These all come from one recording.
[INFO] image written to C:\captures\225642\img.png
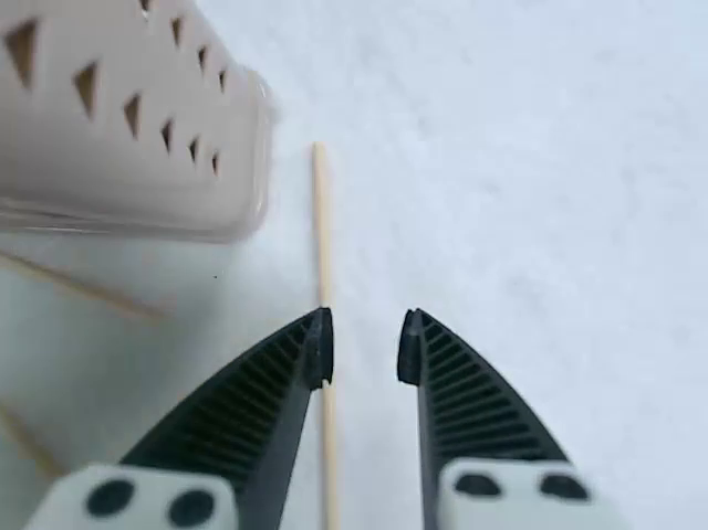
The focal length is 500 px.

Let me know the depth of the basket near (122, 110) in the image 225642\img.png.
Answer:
11.8 cm.
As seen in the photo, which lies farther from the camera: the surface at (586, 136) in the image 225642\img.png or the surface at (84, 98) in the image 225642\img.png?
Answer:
The surface at (586, 136) in the image 225642\img.png.
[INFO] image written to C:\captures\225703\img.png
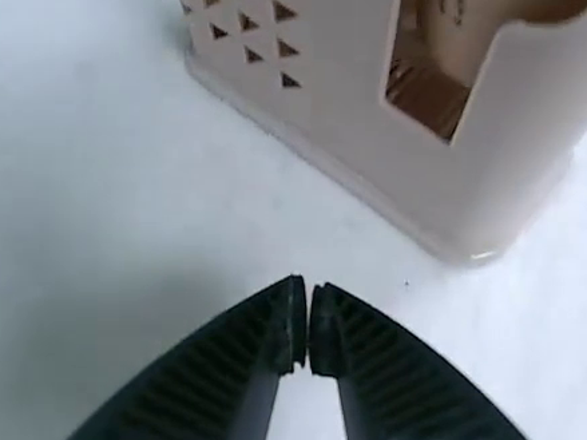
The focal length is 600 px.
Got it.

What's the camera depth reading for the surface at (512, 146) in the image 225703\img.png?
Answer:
13.9 cm.
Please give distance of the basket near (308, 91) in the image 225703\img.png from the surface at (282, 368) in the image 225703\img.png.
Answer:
9.7 cm.
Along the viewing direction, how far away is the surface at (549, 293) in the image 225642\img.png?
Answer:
19.4 cm.
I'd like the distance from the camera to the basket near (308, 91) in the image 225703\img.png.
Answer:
18.9 cm.
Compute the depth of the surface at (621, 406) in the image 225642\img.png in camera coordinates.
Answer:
19.1 cm.
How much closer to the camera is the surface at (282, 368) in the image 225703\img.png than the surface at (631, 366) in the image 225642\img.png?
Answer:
6.9 cm.
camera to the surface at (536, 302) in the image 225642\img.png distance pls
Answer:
19.4 cm.
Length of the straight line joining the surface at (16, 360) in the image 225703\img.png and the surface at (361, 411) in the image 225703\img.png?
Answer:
14.1 cm.
